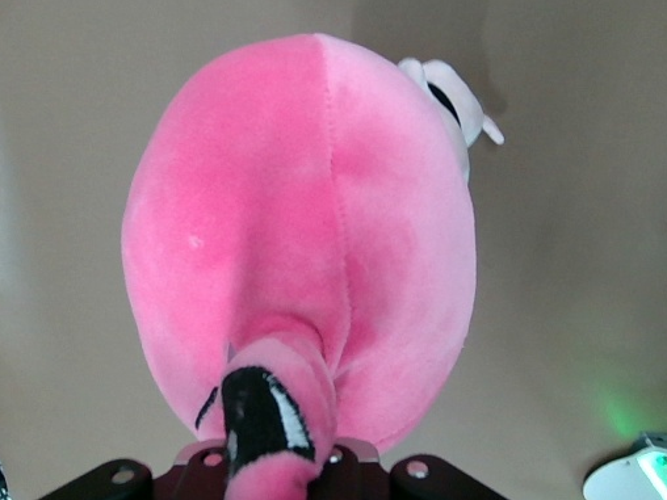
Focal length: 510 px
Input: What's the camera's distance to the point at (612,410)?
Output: approximately 74.9 cm
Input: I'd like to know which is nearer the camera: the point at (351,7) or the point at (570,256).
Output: the point at (351,7)
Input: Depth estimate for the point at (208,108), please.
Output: approximately 17.7 cm
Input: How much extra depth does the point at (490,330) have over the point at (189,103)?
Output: approximately 48.2 cm
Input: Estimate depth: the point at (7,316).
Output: approximately 63.8 cm
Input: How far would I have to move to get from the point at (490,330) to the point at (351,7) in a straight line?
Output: approximately 42.8 cm
